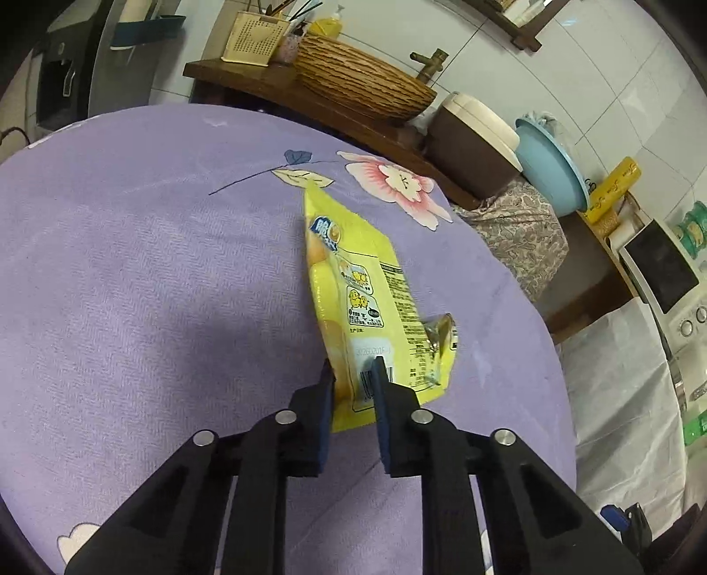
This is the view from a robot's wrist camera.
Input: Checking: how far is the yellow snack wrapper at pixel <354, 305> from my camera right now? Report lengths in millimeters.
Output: 131 mm
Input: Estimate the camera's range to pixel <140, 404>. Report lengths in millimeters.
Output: 85 mm
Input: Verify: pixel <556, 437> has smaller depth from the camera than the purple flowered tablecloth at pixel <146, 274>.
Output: no
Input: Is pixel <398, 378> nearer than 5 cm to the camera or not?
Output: no
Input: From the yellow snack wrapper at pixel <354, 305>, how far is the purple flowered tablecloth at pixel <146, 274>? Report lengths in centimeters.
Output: 11.2 cm
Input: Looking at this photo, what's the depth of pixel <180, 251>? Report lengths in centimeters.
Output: 12.8 cm
